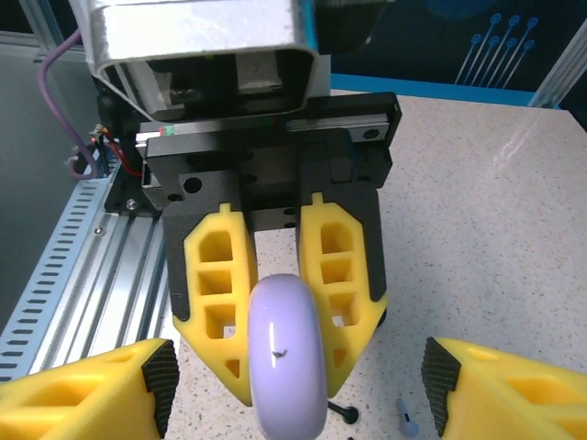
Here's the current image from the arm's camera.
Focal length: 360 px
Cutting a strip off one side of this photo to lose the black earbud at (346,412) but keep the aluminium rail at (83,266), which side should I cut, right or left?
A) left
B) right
B)
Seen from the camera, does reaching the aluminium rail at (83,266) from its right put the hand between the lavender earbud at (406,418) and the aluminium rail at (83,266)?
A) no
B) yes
B)
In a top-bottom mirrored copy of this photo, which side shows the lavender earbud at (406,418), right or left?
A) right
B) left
A)
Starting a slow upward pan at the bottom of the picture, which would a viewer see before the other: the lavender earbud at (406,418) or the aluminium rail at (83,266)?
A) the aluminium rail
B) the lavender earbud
B)
